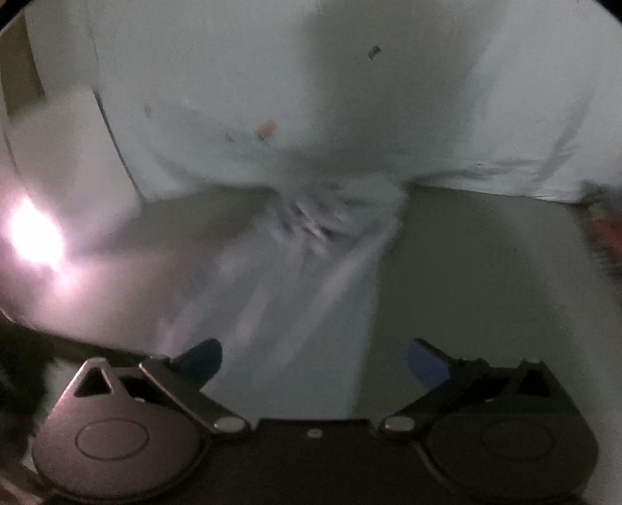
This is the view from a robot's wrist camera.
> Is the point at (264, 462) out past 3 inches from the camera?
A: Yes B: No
B: No
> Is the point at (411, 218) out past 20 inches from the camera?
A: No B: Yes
A: No
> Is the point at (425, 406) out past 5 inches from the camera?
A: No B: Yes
A: No
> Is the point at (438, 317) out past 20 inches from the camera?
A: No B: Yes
A: No
